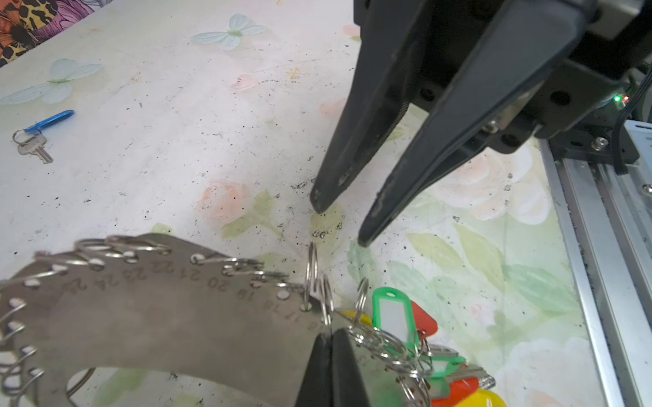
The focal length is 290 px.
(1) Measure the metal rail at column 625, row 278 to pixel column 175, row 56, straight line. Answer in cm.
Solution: 54.4 cm
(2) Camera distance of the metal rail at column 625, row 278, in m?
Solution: 0.212 m
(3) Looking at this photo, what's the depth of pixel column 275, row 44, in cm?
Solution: 42.3 cm
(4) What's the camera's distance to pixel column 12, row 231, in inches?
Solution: 10.2 in
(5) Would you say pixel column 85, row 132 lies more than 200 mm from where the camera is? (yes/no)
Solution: Yes
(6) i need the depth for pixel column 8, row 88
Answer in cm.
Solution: 38.8 cm
